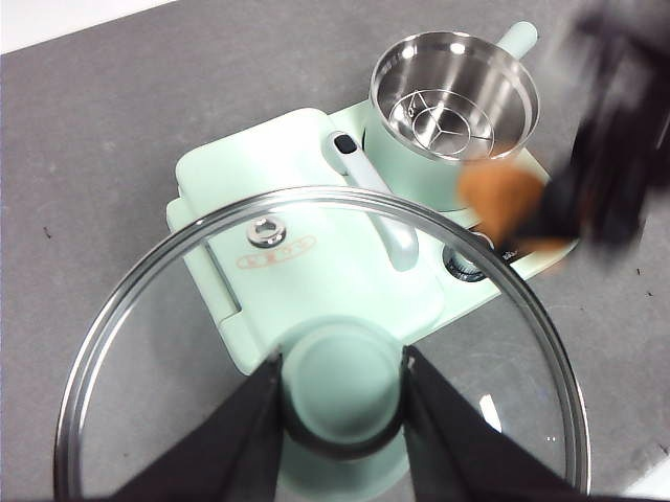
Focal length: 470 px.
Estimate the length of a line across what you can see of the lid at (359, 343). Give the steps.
Actual size ≈ 15.3 cm
Edge pixels: (84, 342), (562, 344)
Size in the image = √((562 − 84)² + (344 − 342)²) = 478 px
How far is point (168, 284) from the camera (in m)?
0.489
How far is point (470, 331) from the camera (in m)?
0.488
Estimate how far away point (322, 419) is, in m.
0.108
